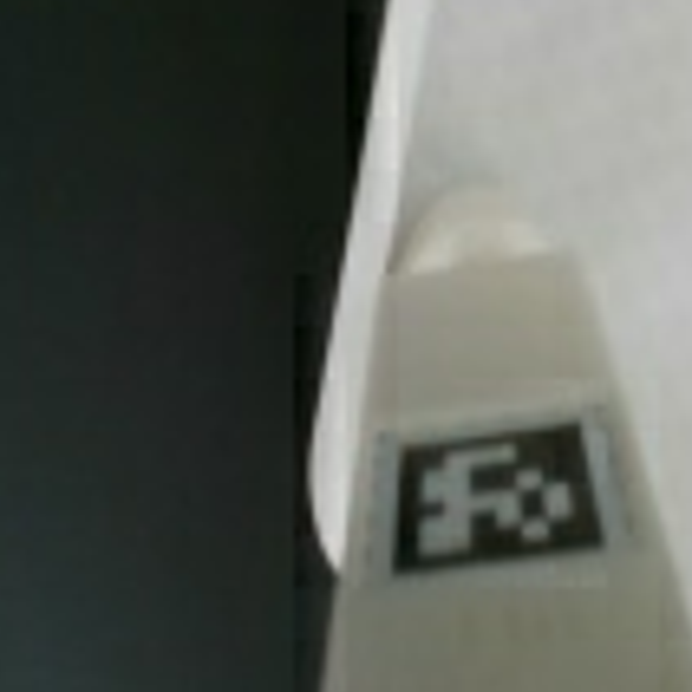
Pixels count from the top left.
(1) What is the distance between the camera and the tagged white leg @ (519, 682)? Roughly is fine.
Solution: around 0.09 metres
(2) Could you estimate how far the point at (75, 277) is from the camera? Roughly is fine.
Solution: around 0.20 metres
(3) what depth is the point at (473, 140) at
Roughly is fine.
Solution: around 0.19 metres
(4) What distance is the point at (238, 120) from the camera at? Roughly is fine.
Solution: around 0.19 metres
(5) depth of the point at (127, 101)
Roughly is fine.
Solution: around 0.19 metres
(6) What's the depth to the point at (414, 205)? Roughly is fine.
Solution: around 0.19 metres
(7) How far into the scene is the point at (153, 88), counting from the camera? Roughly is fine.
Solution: around 0.19 metres
